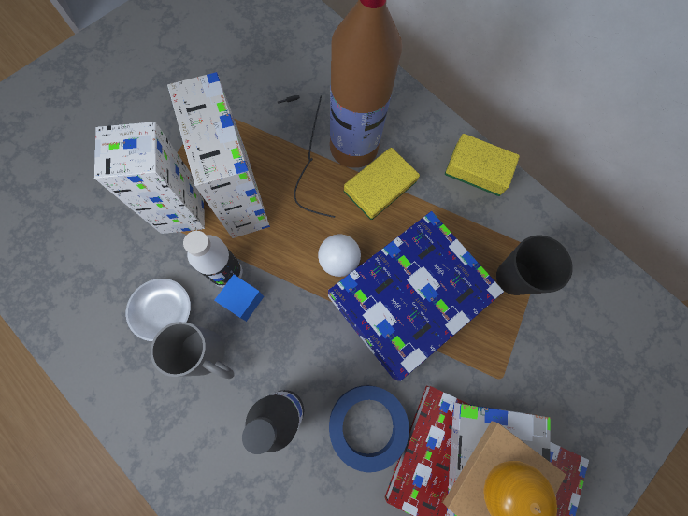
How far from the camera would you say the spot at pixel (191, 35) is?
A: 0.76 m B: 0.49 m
A: 0.76 m
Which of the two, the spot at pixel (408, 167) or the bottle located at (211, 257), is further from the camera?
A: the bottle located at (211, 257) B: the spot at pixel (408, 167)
B: the spot at pixel (408, 167)
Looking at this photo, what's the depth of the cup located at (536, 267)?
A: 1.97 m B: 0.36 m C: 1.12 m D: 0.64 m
D: 0.64 m
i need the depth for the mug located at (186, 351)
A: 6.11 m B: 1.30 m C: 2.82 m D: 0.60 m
D: 0.60 m
